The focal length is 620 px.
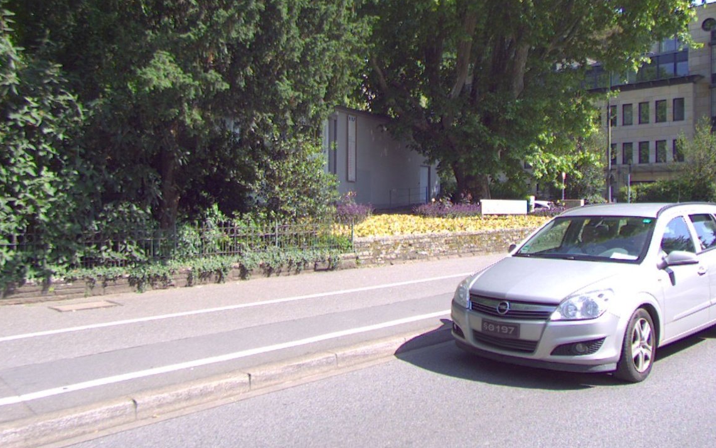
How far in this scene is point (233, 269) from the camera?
34.6 feet

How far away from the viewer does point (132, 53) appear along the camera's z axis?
29.7ft

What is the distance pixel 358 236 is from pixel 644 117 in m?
50.7

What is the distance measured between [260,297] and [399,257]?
5.35m

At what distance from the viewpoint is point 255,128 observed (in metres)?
11.7

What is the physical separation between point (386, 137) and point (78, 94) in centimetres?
2476

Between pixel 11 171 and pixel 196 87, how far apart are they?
8.76 feet

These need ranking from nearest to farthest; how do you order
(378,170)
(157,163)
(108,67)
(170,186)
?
(108,67) → (170,186) → (157,163) → (378,170)

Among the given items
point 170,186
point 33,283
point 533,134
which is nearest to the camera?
point 33,283

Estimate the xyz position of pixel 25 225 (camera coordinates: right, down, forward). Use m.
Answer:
(-4.72, 0.02, 8.62)

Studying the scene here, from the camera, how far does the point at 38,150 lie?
8322 mm

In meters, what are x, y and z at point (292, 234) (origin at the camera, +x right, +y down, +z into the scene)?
(-1.37, 0.20, 12.80)

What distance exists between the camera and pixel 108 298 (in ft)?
28.4

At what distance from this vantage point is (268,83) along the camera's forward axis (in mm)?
9348

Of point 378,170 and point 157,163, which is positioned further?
point 378,170

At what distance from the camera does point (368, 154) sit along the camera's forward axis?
104 feet

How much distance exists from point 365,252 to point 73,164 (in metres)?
6.13

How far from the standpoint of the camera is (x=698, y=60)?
52.4 metres

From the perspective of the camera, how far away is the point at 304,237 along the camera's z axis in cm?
1231

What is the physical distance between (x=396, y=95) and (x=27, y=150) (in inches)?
879

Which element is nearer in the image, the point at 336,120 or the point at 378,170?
the point at 336,120

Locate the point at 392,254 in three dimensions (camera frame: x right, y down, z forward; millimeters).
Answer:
(726, 630, 13480)
